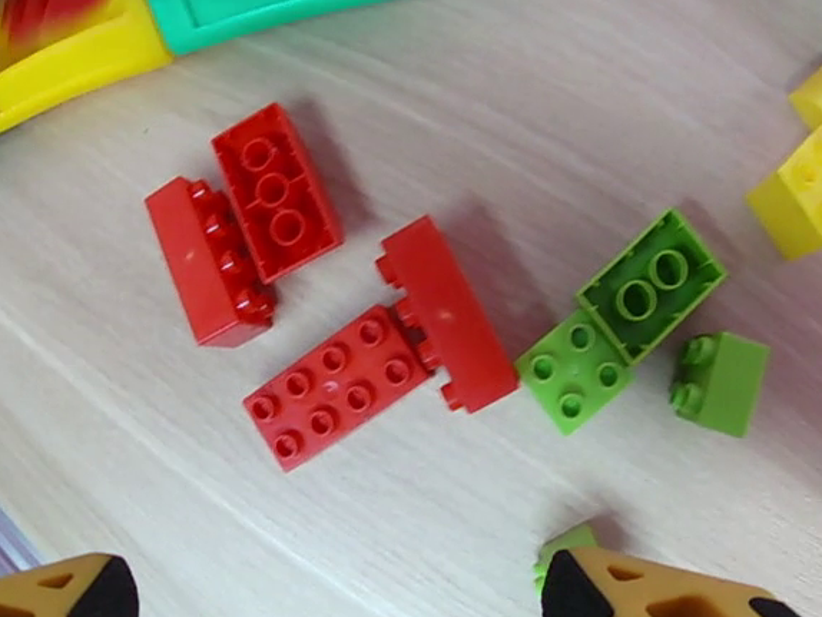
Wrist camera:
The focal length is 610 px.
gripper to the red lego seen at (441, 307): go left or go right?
Right.
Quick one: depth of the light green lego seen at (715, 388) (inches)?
6.3 inches.
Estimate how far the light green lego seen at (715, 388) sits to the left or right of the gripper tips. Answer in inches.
Right by 4.8 inches.
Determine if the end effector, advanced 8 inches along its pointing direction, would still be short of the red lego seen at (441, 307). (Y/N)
N.
